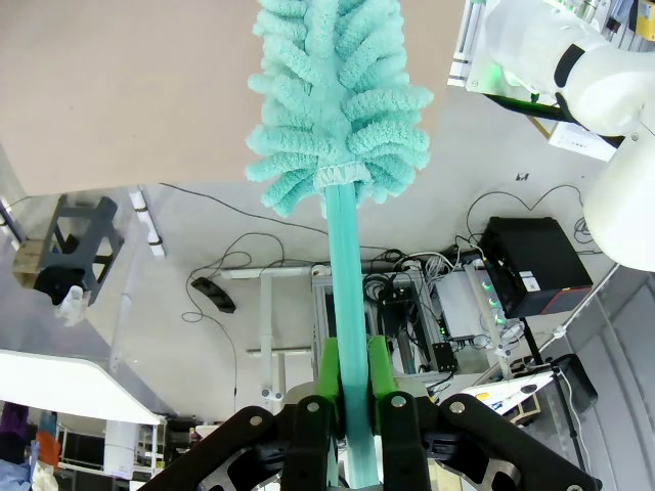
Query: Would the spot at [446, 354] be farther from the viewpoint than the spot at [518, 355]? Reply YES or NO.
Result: NO.
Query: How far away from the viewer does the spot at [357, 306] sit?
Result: 0.12 m.
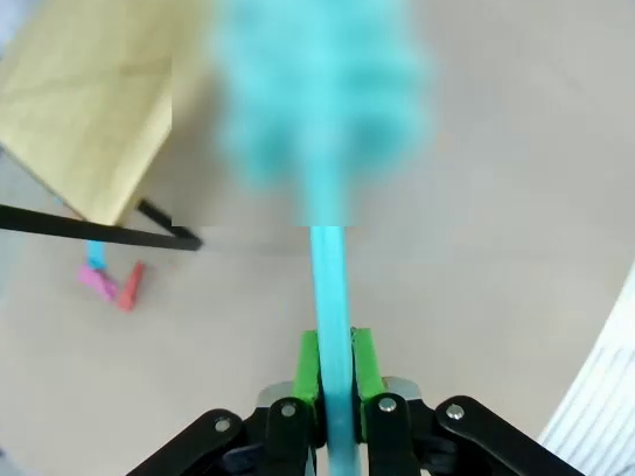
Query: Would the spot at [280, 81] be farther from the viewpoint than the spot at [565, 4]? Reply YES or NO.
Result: NO.
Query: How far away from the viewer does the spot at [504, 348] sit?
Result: 0.37 m.
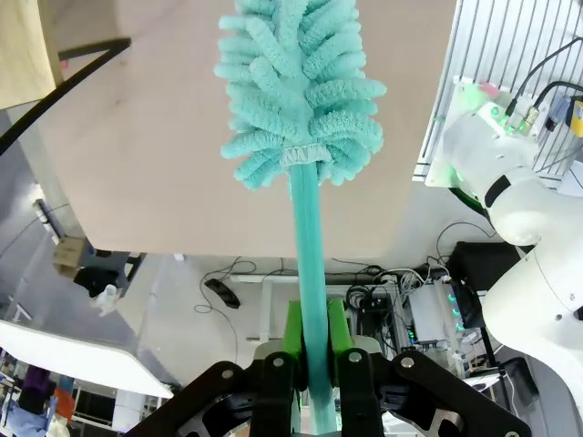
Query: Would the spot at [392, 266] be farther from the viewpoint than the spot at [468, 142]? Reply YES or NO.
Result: YES.
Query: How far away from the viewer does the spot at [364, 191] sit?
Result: 0.51 m.
